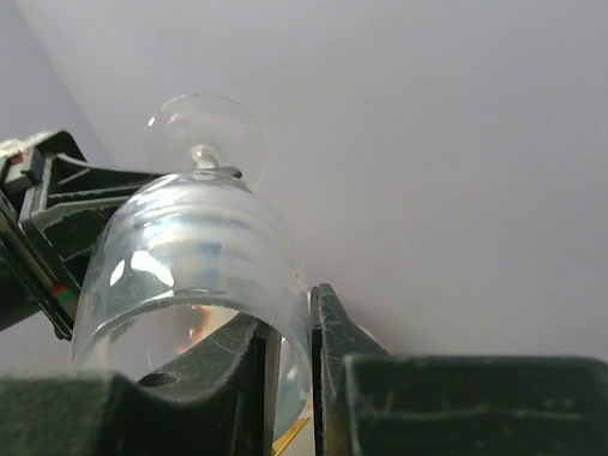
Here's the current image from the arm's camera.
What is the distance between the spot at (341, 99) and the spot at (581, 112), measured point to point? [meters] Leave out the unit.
0.256
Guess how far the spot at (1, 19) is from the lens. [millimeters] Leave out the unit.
686
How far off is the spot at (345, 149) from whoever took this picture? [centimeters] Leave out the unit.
59.4
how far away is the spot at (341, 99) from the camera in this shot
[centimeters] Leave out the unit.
56.4
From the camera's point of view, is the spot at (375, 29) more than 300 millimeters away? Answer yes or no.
Yes.
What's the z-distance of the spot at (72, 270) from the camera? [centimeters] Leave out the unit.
18.9
